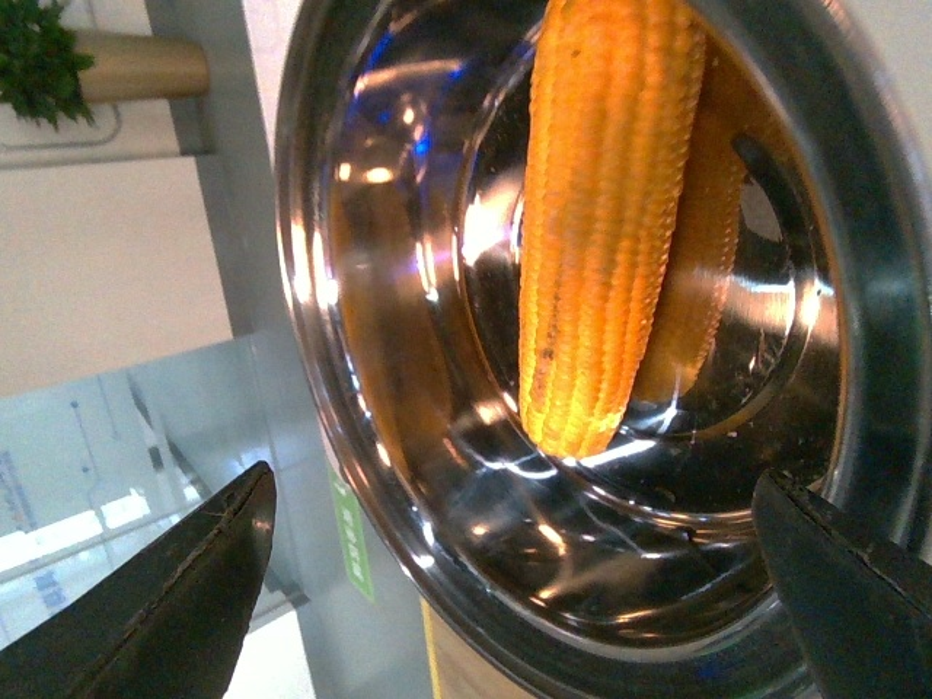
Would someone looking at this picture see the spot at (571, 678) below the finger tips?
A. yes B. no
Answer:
A
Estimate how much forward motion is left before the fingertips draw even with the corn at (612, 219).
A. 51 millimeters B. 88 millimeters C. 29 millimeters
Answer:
B
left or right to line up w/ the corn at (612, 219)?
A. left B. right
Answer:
B
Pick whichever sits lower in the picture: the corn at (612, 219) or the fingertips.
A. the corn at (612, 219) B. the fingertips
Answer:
B
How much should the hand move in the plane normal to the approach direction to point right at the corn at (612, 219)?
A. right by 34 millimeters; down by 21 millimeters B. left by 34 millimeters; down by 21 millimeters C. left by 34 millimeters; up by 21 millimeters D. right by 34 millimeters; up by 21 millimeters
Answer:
D
